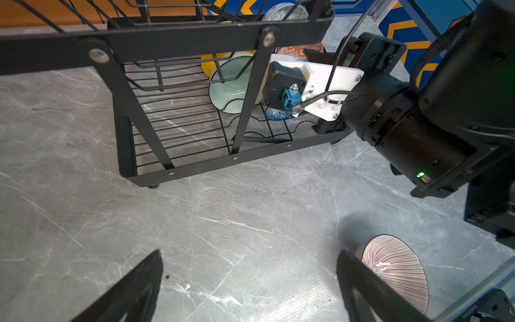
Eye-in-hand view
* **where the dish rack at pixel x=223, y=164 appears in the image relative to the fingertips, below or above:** above
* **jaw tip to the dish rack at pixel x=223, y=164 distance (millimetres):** 209
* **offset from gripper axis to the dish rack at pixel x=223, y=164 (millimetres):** 43 left / 54 down
